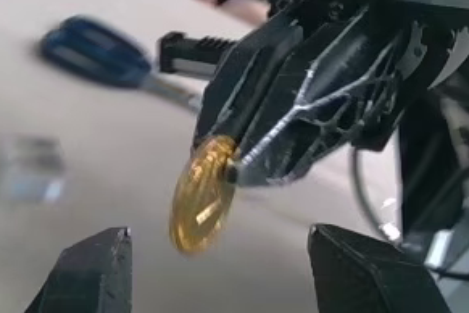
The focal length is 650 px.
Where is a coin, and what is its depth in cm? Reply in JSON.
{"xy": [205, 192], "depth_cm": 12.1}
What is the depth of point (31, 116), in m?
0.391
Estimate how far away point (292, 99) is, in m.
0.137
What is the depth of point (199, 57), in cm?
20.3
